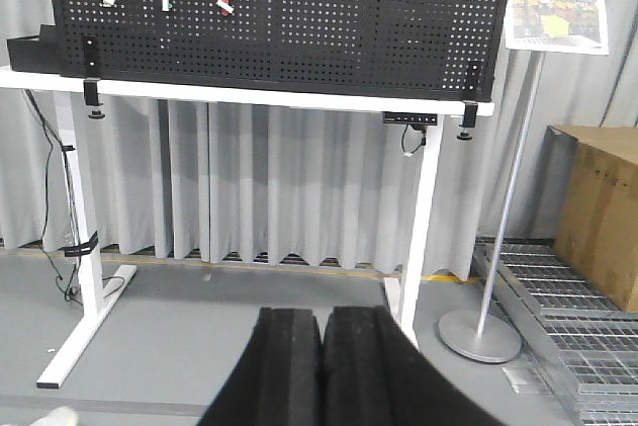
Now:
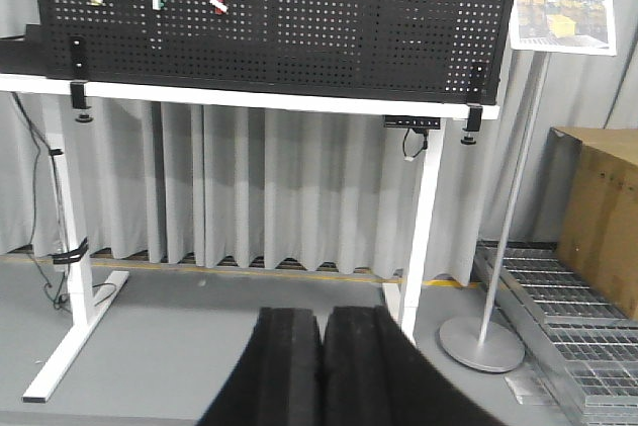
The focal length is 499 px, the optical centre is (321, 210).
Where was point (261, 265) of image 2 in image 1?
[265, 260]
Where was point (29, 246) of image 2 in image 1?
[40, 241]
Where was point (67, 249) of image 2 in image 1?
[78, 242]
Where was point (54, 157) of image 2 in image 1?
[66, 153]
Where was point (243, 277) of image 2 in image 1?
[247, 272]
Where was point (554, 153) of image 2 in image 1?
[551, 151]
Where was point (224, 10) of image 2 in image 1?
[230, 11]
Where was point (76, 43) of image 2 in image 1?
[89, 42]
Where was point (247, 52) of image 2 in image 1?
[252, 51]
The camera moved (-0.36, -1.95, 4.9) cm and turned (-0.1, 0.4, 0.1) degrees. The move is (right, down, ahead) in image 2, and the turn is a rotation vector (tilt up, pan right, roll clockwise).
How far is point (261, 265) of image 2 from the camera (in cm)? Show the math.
Match in image 1: (265, 260)
Lens distortion: small
Corrected for the turn = (265, 260) rotated by (0.1, -0.4, -0.1) degrees = (262, 259)
Shift in y = 259 - 265 = -6 px, too small to triangulate
Depth by eye: about 207.2 cm
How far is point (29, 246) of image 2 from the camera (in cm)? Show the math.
Match in image 1: (40, 241)
Lens distortion: small
Corrected for the turn = (40, 241) rotated by (0.1, -0.4, -0.1) degrees = (35, 241)
Shift in x = 35 - 29 = 6 px, too small to triangulate
Depth by eye: about 208.4 cm
